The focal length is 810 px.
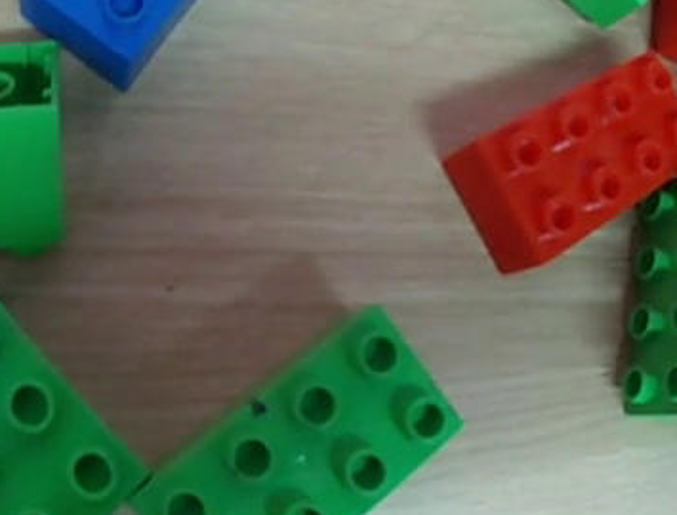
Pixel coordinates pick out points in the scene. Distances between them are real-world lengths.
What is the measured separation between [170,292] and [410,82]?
0.076 metres

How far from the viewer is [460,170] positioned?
185 mm

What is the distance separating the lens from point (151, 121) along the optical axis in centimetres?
16.9

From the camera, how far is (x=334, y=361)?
0.153m

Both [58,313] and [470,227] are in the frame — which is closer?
[58,313]

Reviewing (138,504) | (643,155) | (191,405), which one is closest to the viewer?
(138,504)

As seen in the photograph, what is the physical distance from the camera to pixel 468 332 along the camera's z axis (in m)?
0.185

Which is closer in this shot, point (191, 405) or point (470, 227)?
point (191, 405)

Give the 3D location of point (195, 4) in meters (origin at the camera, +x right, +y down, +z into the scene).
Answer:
(-0.034, -0.057, 0.176)

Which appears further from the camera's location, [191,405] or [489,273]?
[489,273]

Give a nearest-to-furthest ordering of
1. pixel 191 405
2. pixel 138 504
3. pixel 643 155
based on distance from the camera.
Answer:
1. pixel 138 504
2. pixel 191 405
3. pixel 643 155

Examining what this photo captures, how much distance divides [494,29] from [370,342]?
94 millimetres

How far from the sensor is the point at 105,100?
16.6 centimetres

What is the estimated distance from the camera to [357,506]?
0.150 m

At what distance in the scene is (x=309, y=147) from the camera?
0.179m

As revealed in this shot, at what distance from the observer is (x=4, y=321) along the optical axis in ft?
0.443

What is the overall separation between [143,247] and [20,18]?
5.9cm

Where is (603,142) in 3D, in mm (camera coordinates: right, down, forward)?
(63, -28, 183)

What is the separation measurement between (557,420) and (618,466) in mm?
23

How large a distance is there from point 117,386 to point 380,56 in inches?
3.82

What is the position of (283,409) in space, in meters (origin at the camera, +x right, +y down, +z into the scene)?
(-0.011, 0.028, 0.149)

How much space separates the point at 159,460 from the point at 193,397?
0.015m

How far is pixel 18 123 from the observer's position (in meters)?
0.130
